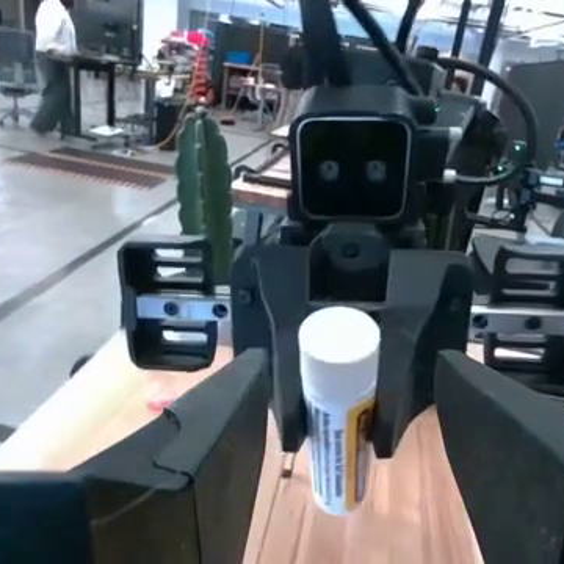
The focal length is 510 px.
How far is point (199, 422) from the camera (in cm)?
7.2
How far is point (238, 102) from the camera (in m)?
5.18
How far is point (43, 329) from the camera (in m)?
2.25
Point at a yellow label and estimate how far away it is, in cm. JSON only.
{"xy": [359, 415], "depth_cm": 13.3}
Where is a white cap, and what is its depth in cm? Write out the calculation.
Location: (337, 331)
Opposite edges: (339, 307), (339, 401)
Size in pixels = 401 - 307 = 94 px
True size ≈ 2.4 cm
Distance from the camera = focal length · true size / size in pixels = 510 · 2.4 / 94 = 13.0 cm
